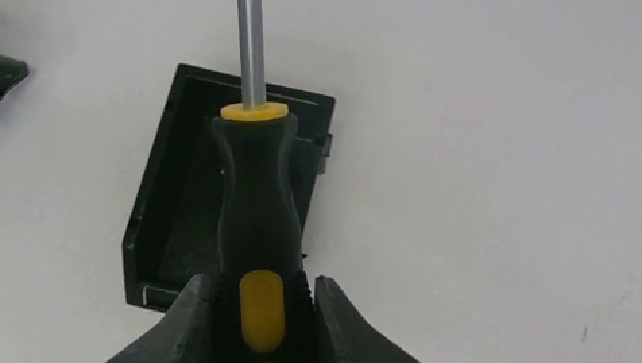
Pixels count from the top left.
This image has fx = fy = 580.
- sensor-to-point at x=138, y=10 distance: 51.6 cm.
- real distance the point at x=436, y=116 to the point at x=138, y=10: 28.0 cm.
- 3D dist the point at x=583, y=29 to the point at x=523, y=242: 19.8 cm.
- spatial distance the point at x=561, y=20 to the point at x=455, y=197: 18.7 cm.
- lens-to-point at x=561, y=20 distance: 52.9 cm.
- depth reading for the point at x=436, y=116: 50.2 cm.
